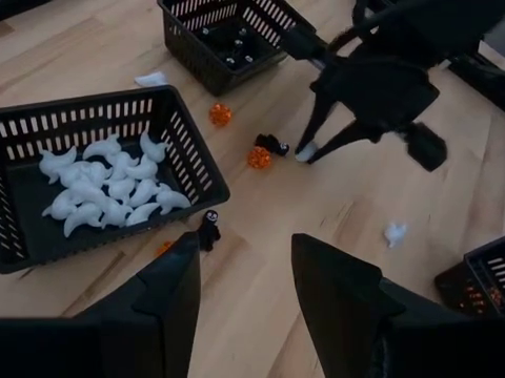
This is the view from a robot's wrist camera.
| left or right the small white ghost @ <54, 163> | left |
